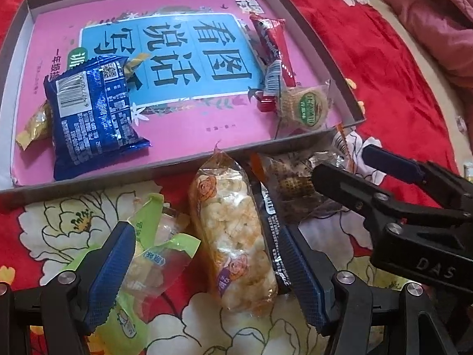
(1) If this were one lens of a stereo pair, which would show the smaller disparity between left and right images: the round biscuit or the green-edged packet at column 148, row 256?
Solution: the round biscuit
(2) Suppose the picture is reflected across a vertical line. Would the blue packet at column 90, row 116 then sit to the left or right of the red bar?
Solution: right
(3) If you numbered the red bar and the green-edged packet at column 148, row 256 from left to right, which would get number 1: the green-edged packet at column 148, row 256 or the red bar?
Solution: the green-edged packet
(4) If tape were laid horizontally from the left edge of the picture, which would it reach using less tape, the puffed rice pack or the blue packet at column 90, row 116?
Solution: the blue packet
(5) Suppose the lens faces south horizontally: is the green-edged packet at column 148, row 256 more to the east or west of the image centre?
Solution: east
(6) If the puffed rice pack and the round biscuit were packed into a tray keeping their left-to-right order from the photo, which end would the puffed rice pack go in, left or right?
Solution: left
